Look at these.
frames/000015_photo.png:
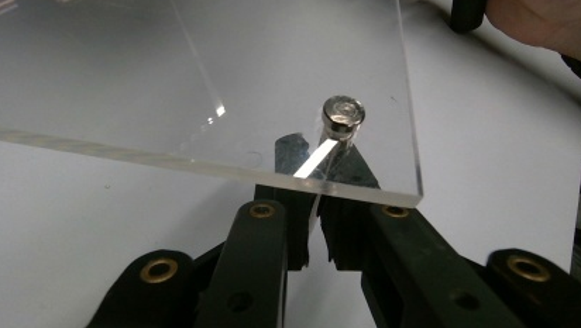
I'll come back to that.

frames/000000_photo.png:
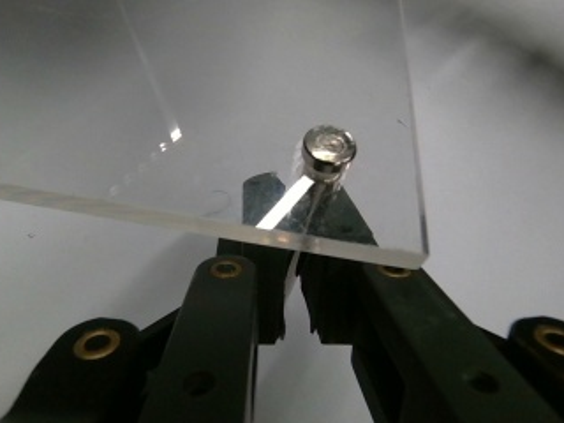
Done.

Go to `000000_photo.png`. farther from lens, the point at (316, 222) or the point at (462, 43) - The point at (462, 43).
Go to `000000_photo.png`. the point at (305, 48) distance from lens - 19.6 centimeters.
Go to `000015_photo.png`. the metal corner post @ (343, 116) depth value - 8.5 centimeters.
